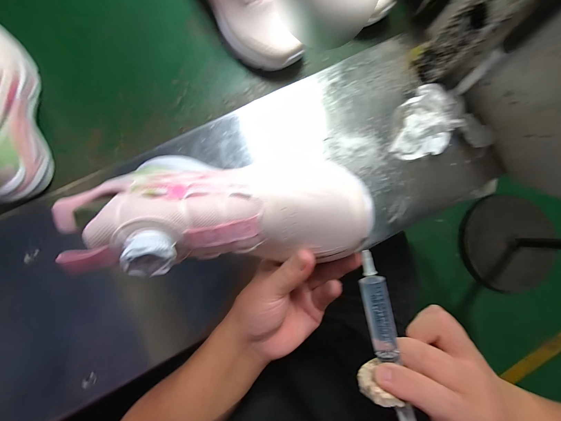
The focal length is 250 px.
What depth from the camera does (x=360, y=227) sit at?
17.5 centimetres

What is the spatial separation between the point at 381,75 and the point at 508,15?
131 millimetres

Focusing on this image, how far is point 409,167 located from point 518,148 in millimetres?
127

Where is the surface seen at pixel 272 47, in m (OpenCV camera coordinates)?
(-0.010, -0.210, 0.326)

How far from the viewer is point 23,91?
1.021ft

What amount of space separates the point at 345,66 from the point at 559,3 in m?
0.20

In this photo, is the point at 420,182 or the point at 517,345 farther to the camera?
the point at 517,345

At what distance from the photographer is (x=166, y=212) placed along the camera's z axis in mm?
156

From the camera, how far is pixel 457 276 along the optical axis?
99.0 centimetres

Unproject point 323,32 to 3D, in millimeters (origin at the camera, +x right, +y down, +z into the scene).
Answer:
(61, -249, 356)

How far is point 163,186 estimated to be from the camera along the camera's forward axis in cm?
18.0

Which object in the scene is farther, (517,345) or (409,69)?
(517,345)

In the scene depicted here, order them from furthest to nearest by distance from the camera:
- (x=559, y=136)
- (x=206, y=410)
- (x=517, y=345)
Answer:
1. (x=517, y=345)
2. (x=559, y=136)
3. (x=206, y=410)

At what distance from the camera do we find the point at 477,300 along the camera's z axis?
3.302 ft

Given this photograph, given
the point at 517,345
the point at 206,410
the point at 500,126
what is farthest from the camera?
the point at 517,345

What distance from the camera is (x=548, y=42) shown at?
24.3cm

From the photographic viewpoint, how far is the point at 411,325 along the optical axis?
20.4 centimetres

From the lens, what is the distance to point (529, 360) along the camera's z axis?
99.5 cm

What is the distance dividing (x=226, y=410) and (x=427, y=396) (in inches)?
6.79

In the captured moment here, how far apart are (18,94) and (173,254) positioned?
0.33 metres

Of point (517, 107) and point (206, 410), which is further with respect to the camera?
point (517, 107)

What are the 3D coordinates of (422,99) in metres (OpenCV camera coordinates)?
(0.179, -0.140, 0.318)

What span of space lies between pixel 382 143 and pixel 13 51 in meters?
0.48
